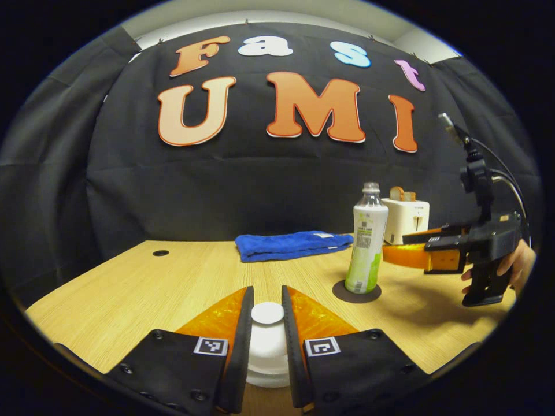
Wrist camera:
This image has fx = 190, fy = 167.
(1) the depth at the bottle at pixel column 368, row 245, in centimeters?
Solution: approx. 28.1 centimeters
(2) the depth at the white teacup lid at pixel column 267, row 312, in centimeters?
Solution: approx. 10.2 centimeters
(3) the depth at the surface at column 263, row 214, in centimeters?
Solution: approx. 66.9 centimeters
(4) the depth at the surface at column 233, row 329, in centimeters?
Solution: approx. 7.9 centimeters
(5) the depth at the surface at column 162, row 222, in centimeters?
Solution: approx. 63.5 centimeters
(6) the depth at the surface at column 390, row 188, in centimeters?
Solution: approx. 68.6 centimeters
